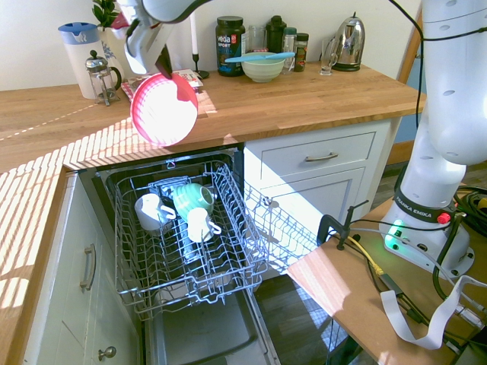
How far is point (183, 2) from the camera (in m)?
0.486
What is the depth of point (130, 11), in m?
0.579
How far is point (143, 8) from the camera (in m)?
0.489
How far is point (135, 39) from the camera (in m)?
0.605
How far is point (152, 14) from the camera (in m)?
0.496
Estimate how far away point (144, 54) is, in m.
0.631
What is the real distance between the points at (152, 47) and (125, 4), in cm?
10.3
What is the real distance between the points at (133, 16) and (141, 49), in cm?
6.0
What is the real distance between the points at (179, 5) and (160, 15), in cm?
3.6
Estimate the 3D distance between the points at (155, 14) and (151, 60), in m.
0.181
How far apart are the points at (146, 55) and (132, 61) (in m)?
0.034
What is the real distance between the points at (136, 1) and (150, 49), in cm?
16.6
